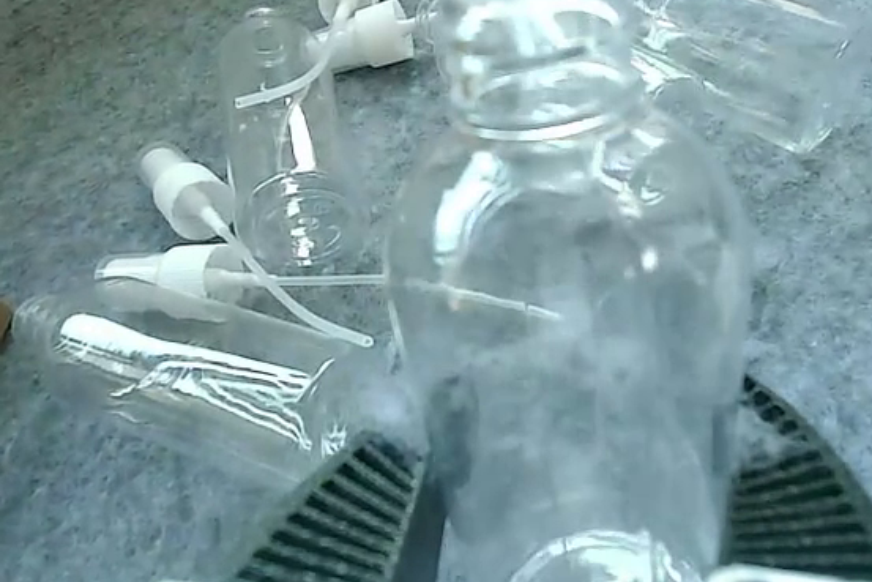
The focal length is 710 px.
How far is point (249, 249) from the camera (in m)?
0.246
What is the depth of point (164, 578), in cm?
18.7
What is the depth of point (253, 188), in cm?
26.2
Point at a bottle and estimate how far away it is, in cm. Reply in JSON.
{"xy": [300, 197], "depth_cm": 25.5}
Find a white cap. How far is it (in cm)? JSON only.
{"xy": [169, 174], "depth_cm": 24.7}
